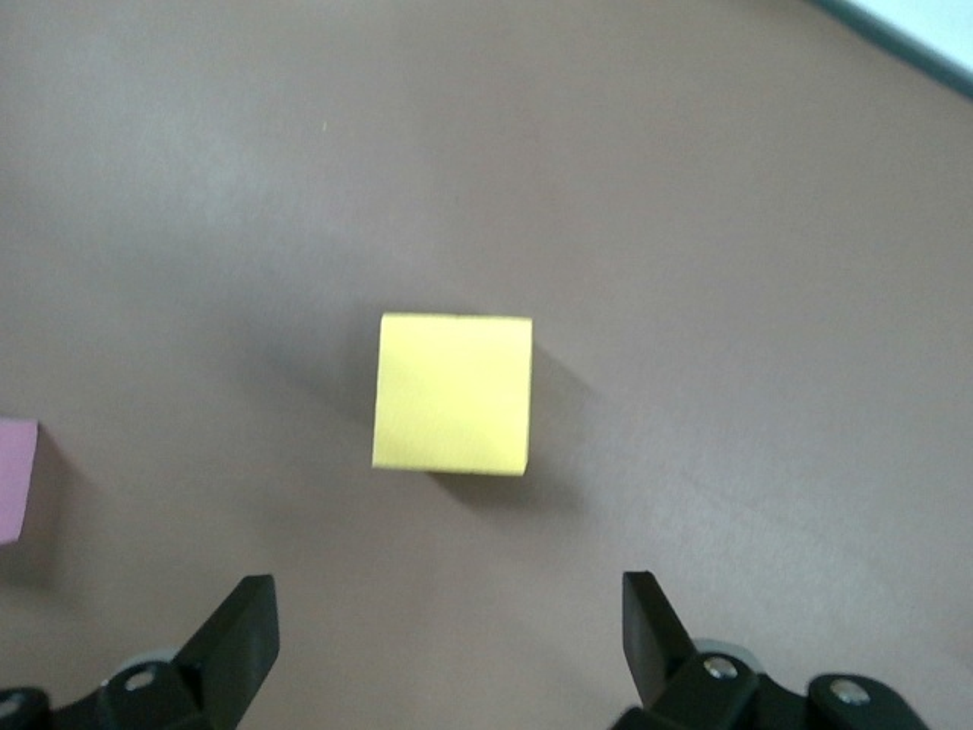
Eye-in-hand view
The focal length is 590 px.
Input: Must the end effector translate rightward to align with the pink block at 19,434? True or false?
Output: False
Input: How far does the TCP still need to travel forward to reach the level of the pink block at 19,434 (cm)? No need to be exact. Say it as you would aloud.
Output: Thirteen centimetres
Input: In the direction the gripper is pointing, how far off is the yellow block at 453,373 (cm)? No need to be exact. Say it as you would aloud.
Output: Seven centimetres
